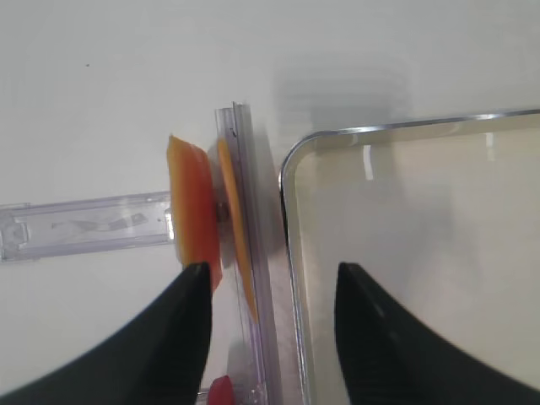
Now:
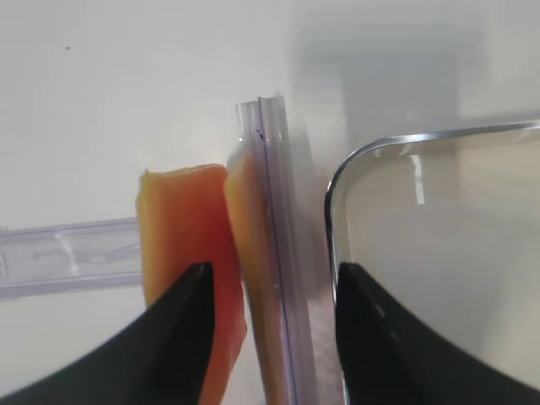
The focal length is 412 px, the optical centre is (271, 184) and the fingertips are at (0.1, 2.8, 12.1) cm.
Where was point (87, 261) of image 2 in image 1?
[95, 229]
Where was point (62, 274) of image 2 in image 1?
[75, 240]
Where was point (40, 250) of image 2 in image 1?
[56, 220]
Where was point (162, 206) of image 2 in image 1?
[181, 166]
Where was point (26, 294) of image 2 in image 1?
[43, 257]
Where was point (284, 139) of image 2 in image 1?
[250, 136]
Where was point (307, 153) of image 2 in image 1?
[266, 146]
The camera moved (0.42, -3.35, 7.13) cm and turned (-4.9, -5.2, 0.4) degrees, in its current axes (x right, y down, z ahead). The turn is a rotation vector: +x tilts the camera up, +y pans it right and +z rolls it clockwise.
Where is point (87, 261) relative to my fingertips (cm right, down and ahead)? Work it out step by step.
In image 1: (95, 229)
Lens distortion: small
With the camera's turn undone = (95, 229) rotated by (4.9, 5.2, -0.4) degrees = (139, 194)
Disparity in y = 194 - 261 = -67 px
Pixels from centre = 194 - 184 = 10 px
Depth = (focal length * move down - pixels from centre * move ahead) / disparity = (412 * (-3.35) - 10 * 7.13) / (-67) = (-1380.2 - 71.3) / (-67) = -1451.5 / (-67) = 21.7 cm
Right of the camera ≈ -9.5 cm
Down from the camera ≈ 4.0 cm
From the fingertips = (right, down, depth) - fingertips = (-9.5, 4.0, 21.7) - (0.1, 2.8, 12.1) = (-9.6, 1.2, 9.6) cm
Between the fingers? no
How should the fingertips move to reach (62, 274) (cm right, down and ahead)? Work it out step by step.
In image 1: (75, 240)
Lens distortion: small
With the camera's turn undone = (75, 240) rotated by (4.9, 5.2, -0.4) degrees = (121, 204)
Disparity in y = 204 - 274 = -70 px
Pixels from centre = 204 - 184 = 20 px
Depth = (focal length * move down - pixels from centre * move ahead) / disparity = (412 * (-3.35) - 20 * 7.13) / (-70) = (-1380.2 - 142.6) / (-70) = -1522.8 / (-70) = 21.8 cm
Right of the camera ≈ -10.8 cm
Down from the camera ≈ 4.7 cm
From the fingertips = (right, down, depth) - fingertips = (-10.8, 4.7, 21.8) - (0.1, 2.8, 12.1) = (-10.9, 1.9, 9.7) cm
Between the fingers? no
